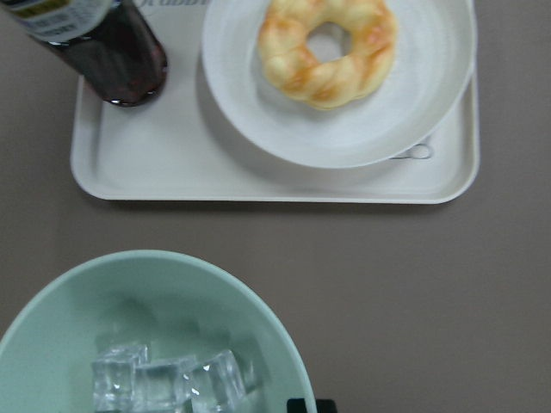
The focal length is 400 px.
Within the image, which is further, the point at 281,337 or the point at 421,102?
the point at 421,102

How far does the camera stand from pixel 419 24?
31.3 centimetres

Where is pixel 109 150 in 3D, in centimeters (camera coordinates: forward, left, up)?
(31.8, 13.3, 4.4)

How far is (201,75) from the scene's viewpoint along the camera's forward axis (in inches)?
12.69

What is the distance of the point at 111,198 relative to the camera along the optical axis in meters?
0.31

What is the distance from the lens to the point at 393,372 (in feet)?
0.92

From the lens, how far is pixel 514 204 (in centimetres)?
29.3

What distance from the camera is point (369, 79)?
0.29m

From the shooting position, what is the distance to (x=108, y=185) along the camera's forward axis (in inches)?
12.33

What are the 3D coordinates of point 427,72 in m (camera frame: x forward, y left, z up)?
(0.305, -0.116, 0.102)

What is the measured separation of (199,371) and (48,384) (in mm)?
65

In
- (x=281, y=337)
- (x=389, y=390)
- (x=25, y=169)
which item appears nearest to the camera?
(x=281, y=337)

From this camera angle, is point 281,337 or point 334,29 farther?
point 334,29

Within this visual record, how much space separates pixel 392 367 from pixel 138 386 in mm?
178

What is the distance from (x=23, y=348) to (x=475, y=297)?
10.83 inches

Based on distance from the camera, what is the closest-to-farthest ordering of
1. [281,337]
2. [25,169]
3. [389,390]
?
1. [281,337]
2. [389,390]
3. [25,169]

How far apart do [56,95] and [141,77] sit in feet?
0.30

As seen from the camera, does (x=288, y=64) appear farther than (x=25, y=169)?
No

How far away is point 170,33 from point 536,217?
12.56 inches

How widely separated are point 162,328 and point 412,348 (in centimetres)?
18.1

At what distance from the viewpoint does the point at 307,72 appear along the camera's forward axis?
28.8 centimetres

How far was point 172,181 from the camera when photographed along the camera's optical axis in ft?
1.02

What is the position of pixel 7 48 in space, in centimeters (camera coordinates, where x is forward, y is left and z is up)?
(34.1, 23.2, 13.5)
